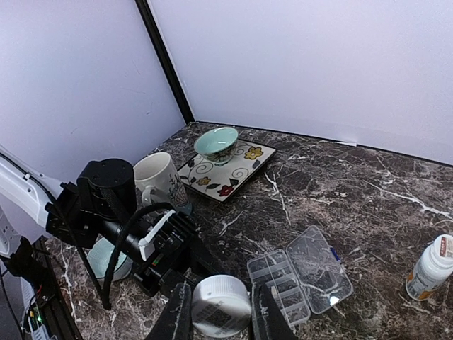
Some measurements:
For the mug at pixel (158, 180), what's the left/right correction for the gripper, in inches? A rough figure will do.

left 5in

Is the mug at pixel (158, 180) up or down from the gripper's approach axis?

down

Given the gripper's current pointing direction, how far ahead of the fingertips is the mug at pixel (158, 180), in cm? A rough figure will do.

33cm

